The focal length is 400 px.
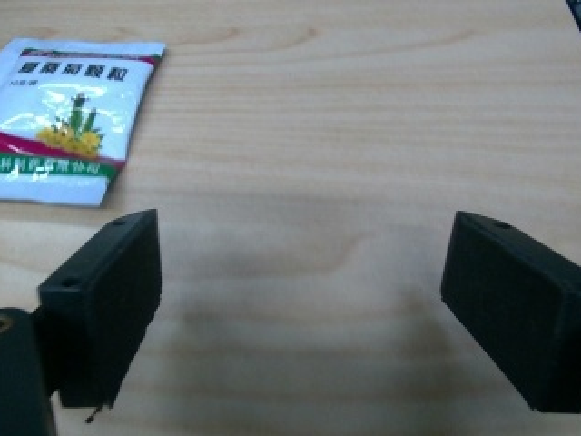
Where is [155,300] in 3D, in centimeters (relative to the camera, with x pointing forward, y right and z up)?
(10.1, -3.6, -2.2)

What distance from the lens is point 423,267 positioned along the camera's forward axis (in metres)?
0.118

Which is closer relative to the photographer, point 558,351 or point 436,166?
point 558,351

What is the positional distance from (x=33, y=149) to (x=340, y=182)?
0.348ft

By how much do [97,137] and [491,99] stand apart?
14.5cm

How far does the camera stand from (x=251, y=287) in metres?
0.114

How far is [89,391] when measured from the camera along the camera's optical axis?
0.210 feet

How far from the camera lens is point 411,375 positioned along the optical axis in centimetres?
10.4

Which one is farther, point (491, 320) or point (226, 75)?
point (226, 75)

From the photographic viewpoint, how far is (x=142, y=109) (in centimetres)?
14.7

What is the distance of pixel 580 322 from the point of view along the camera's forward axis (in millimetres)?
65

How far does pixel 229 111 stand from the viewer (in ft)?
0.483

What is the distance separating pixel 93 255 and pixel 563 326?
0.080 metres

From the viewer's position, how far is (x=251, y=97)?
151 mm

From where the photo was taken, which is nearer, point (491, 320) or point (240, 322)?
point (491, 320)

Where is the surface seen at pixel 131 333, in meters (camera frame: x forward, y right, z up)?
(0.076, -0.032, -0.023)

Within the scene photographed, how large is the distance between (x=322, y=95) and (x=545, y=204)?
3.28 inches

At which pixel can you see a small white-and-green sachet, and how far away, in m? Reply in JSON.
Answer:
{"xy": [42, 120], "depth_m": 0.136}
